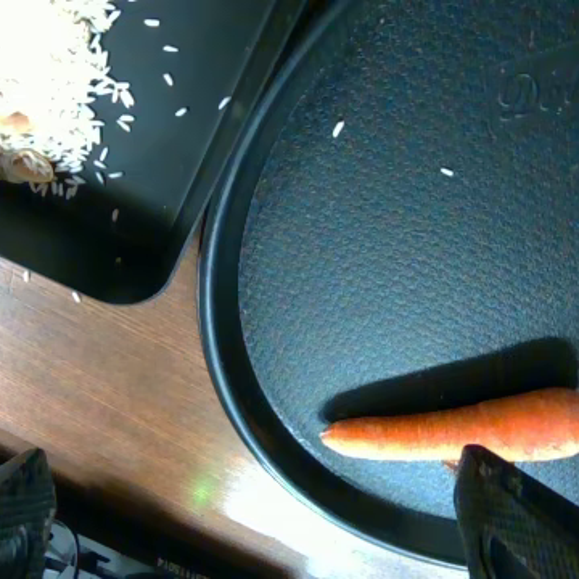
Operator: If someone accidentally deleted half the image and the part of the black rectangular tray at x=113, y=258 survived, which half went, right or left?
Robot: right
Operator: If someone wants to set a spoon beside the carrot on the side opposite the gripper, which side, right or left, in the camera's view should they use?
Robot: right
